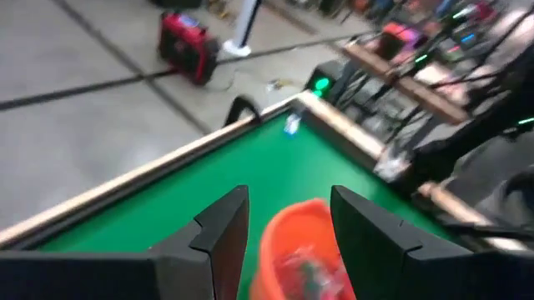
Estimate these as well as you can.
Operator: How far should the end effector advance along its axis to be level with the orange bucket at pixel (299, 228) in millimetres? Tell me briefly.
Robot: Roughly 197 millimeters.
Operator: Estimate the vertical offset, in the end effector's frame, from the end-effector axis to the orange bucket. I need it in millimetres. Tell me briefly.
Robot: 156 millimeters down in the wrist view.
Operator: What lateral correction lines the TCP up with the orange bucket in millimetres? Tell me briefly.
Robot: Should be 28 millimeters right.
